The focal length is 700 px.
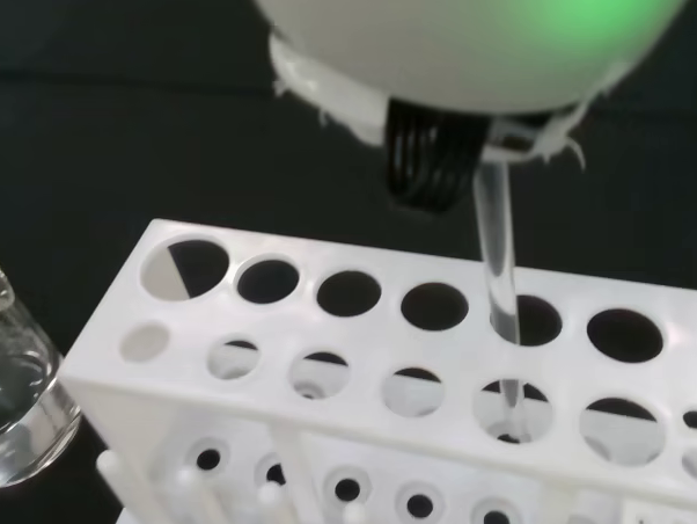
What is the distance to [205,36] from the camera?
0.525 meters

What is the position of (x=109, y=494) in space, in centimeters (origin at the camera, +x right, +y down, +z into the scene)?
(-9.7, 9.4, 28.9)

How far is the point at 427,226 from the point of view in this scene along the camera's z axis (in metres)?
0.375

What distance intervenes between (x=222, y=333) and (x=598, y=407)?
16.3cm

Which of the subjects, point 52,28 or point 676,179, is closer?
point 676,179

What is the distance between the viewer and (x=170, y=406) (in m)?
0.219

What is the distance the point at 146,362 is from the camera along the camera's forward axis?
224mm

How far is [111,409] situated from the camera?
9.41 inches

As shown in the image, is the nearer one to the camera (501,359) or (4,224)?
(501,359)

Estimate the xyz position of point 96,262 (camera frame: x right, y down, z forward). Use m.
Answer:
(-0.134, 0.000, 0.381)

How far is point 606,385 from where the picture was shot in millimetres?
203

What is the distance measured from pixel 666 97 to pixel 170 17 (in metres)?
0.359

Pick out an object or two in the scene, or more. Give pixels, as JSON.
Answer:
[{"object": "glass rod", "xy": [496, 252]}]

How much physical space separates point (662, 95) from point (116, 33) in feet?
1.268

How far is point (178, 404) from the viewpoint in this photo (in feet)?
0.712

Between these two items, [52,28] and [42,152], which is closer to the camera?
[42,152]

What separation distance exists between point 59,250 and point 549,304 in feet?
0.904

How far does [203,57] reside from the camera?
0.505 m
